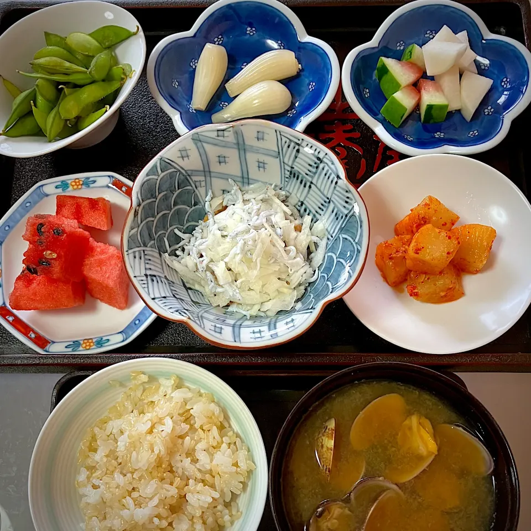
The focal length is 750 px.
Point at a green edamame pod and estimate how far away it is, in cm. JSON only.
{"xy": [61, 77], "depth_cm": 41.4}
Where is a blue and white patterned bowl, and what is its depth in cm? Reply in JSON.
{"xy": [185, 211], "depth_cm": 39.6}
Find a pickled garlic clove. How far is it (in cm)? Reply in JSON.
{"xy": [256, 102], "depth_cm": 41.8}
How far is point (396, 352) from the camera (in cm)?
38.9
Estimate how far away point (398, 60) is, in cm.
43.4
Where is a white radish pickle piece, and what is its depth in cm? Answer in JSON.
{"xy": [472, 93], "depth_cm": 42.1}
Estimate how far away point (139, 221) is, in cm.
36.8
